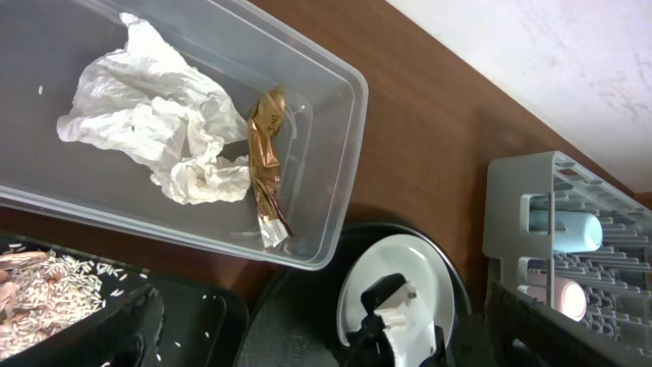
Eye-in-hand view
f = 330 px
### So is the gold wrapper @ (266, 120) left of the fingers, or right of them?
left

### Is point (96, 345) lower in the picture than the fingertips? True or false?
True.

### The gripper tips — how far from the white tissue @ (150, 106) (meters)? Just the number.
0.237

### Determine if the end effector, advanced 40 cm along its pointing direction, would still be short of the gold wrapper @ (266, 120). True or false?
False.

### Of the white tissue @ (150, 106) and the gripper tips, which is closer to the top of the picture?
The white tissue @ (150, 106).

